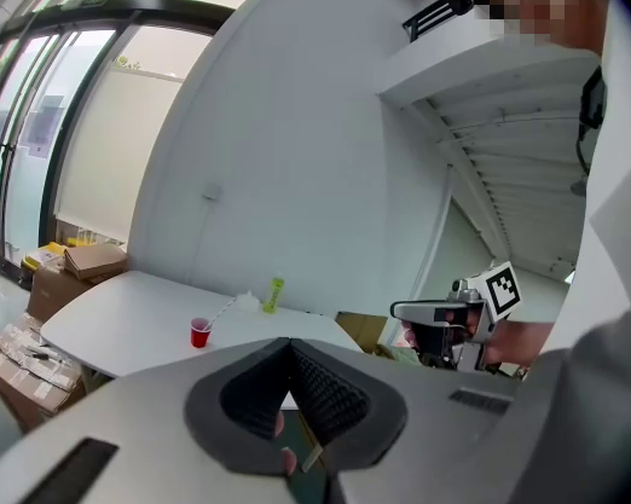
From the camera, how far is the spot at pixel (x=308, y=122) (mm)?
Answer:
Approximately 943 millimeters.
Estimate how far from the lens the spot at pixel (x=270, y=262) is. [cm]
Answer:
Approximately 101.2 centimeters.
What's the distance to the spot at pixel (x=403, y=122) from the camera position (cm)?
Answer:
Approximately 128.3 centimeters.
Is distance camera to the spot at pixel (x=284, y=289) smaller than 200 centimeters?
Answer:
Yep.
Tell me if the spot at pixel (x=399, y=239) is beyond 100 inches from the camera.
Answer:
Nope.
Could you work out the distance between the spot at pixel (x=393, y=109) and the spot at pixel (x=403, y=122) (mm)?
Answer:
Approximately 138 millimeters.
